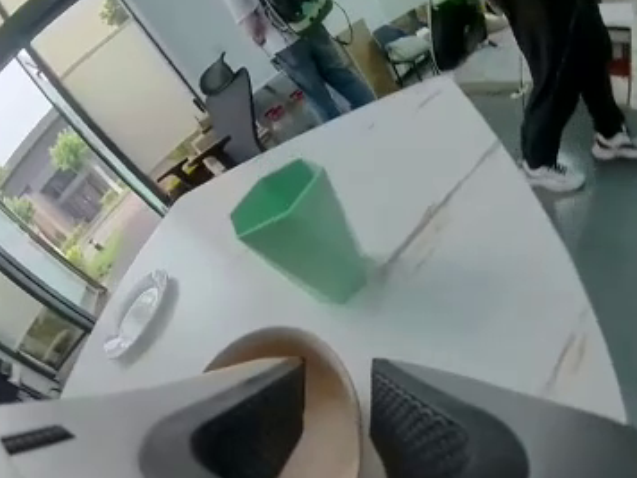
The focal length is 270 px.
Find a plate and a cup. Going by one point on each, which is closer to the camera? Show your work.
Plate: at (135, 312), depth ≈ 35.5 cm
Cup: at (301, 233), depth ≈ 14.6 cm
Compare the depths: 14.6 < 35.5
Closer to the camera: cup
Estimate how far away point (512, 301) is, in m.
0.14
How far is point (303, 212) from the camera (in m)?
0.14
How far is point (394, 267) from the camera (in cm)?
19.7
